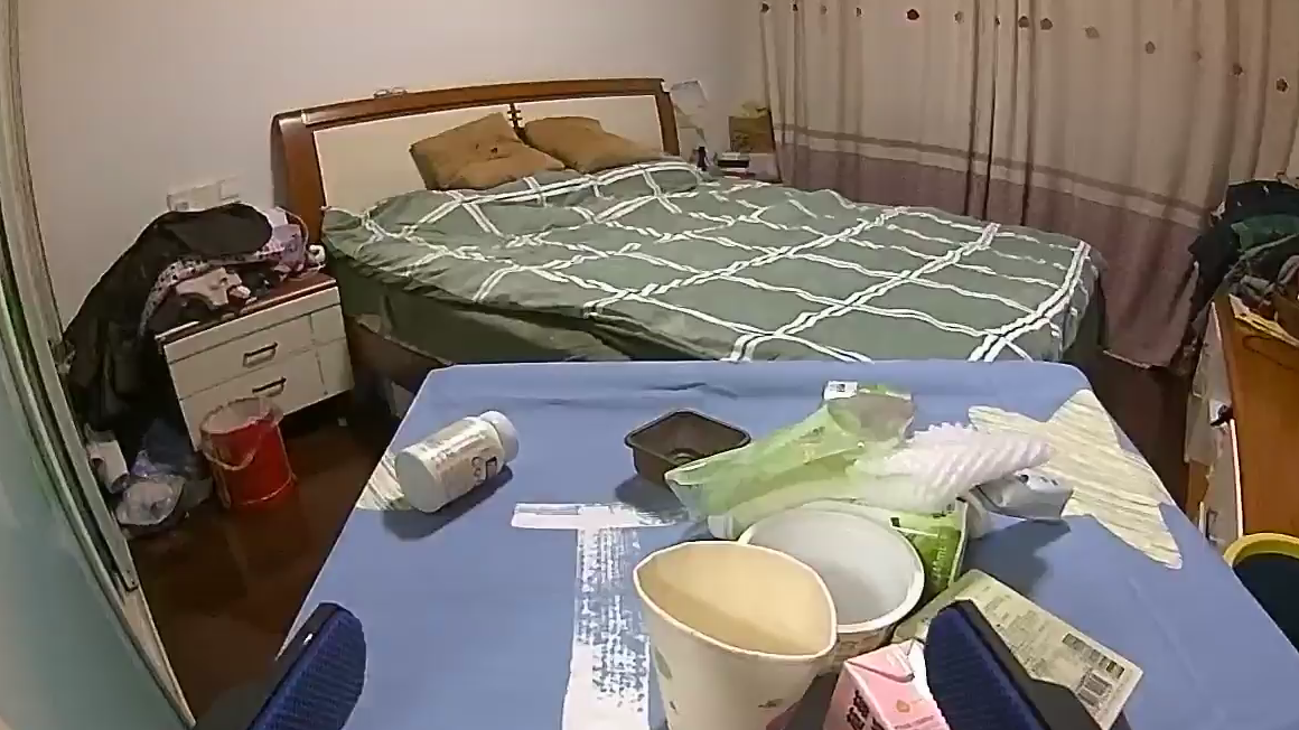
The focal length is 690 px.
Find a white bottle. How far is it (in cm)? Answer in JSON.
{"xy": [456, 459], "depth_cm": 44.3}
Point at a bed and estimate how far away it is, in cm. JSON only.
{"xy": [720, 259], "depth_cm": 167.9}
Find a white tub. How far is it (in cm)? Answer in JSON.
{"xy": [848, 576], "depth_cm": 35.4}
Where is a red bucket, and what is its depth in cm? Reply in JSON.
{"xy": [244, 452], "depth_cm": 165.0}
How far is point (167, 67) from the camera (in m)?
1.606
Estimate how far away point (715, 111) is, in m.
3.404
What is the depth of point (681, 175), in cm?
264.2
